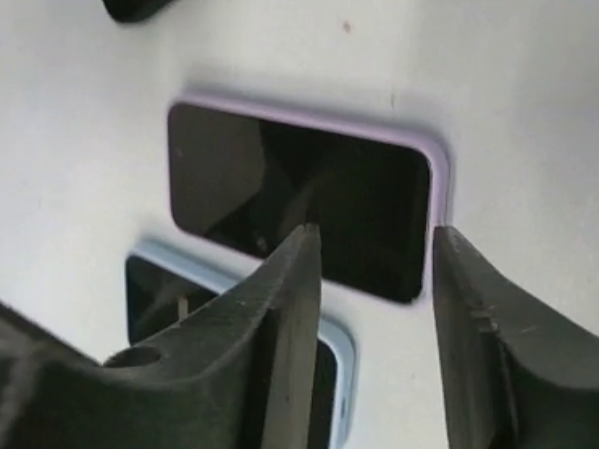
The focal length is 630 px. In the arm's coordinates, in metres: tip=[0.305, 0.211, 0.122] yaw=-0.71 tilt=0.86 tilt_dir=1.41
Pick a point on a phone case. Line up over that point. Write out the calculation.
Phone case: at (386, 134)
Where the gripper would land: (524, 164)
Error right in the image ≈ -0.055 m
Error up in the image ≈ 0.008 m
Image right, in the arm's axes = (cos(yaw), sin(yaw)) = (cos(-0.71), sin(-0.71)) = (0.758, -0.652)
Image up, in the arm's axes = (-sin(yaw), cos(yaw)) = (0.652, 0.758)
Move = error right × image right + error up × image up = -0.055 × (0.758, -0.652) + 0.008 × (0.652, 0.758) = (-0.036, 0.042) m
Goal = tip + move = (0.305, 0.211) + (-0.036, 0.042) = (0.269, 0.253) m
Distance to move = √((-0.036)² + 0.042²) = 0.055 m
Already lined up (within 0.02 m)? 0.055 ≥ 0.02, so no
